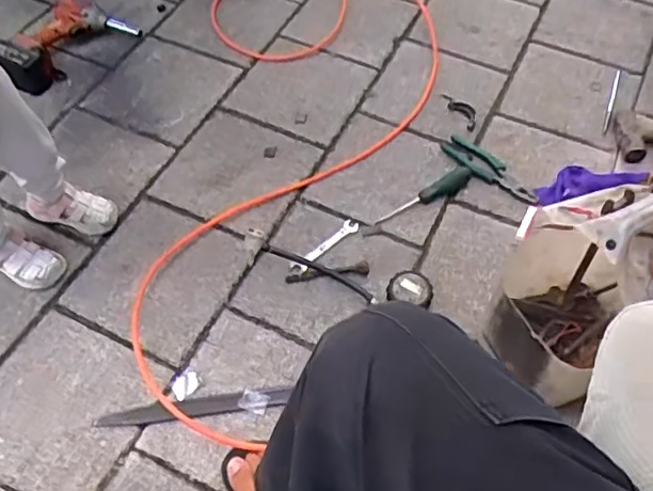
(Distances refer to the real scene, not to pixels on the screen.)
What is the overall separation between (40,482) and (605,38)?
140.0 cm

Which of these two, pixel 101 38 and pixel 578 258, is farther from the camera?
pixel 101 38

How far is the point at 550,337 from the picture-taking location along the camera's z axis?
38.33 inches

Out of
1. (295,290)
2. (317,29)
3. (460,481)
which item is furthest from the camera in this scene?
(317,29)

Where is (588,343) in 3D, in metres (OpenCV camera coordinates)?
(0.407, 0.152, 0.988)

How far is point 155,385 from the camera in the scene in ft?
2.904

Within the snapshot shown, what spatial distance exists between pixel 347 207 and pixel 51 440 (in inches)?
23.11

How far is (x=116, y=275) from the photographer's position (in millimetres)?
1028

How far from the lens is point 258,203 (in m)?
1.107

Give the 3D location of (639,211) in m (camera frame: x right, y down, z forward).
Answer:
(0.361, -0.039, 0.734)

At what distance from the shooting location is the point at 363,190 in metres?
1.159

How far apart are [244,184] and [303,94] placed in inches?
8.76

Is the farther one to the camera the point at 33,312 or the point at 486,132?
the point at 486,132

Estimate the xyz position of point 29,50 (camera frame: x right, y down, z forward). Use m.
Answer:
(-0.558, -0.365, 1.194)

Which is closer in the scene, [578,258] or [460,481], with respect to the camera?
[460,481]

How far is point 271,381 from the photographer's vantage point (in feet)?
3.104

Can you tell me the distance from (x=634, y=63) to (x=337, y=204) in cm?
75.5

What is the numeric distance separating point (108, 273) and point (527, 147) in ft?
2.649

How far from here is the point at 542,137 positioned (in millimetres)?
1247

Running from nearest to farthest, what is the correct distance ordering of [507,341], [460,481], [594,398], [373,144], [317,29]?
[460,481], [594,398], [507,341], [373,144], [317,29]

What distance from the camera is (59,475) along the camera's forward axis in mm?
858

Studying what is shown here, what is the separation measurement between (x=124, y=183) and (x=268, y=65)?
38.1 cm

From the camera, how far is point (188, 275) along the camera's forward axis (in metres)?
1.031
